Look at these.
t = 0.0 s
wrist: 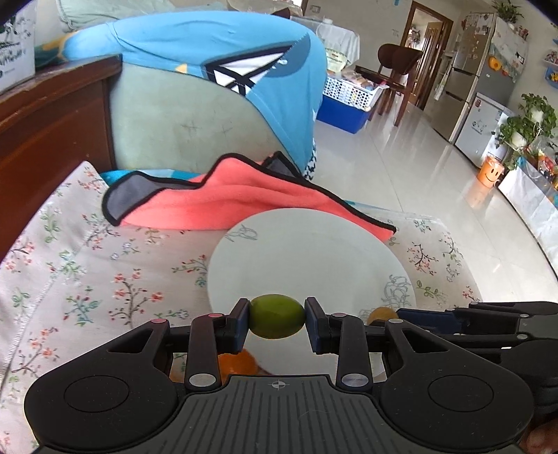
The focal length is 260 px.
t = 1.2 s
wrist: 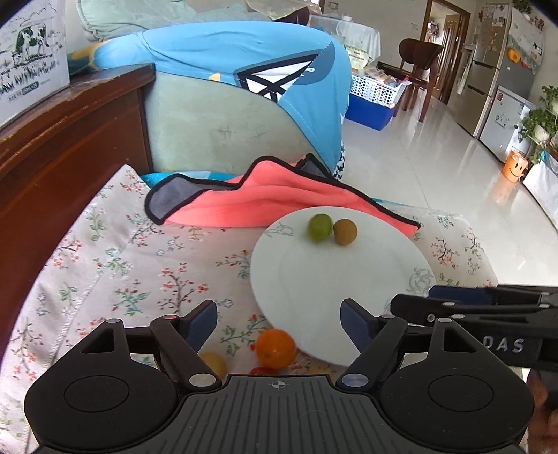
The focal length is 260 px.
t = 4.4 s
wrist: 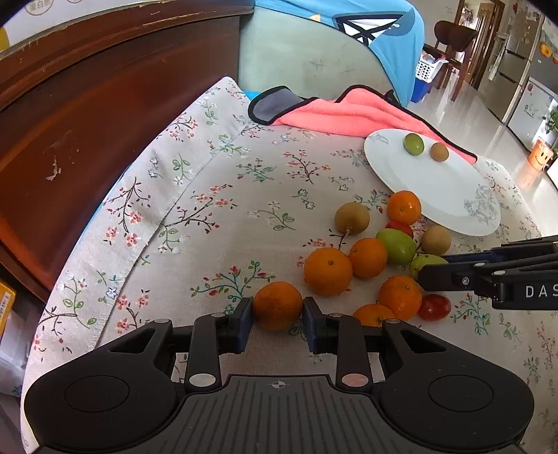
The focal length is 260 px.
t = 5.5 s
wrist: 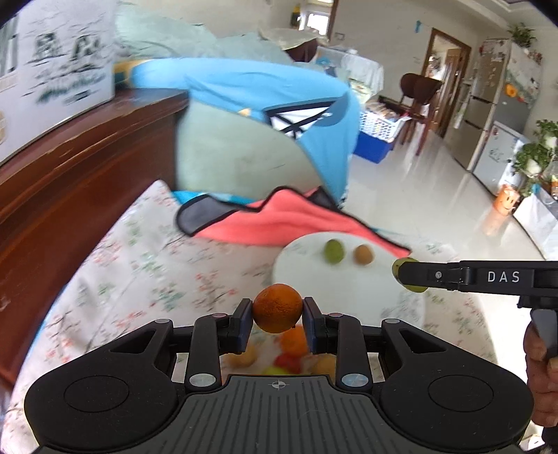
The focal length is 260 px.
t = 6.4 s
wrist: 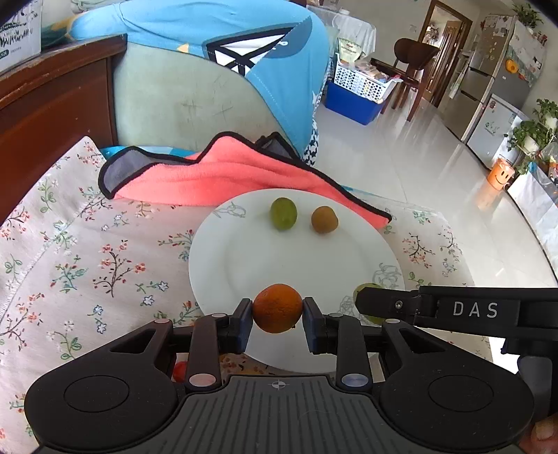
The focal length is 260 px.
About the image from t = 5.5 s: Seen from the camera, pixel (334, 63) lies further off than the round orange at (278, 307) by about 1751 mm.
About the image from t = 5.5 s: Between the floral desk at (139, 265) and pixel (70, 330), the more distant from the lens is the floral desk at (139, 265).
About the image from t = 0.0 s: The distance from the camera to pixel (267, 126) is 319 mm.
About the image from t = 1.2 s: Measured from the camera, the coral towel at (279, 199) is 318 mm away.
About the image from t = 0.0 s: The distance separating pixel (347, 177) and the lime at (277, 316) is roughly 1101 mm.
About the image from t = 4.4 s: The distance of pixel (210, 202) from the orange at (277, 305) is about 127 mm.
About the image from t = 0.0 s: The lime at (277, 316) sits 132 mm from the camera.
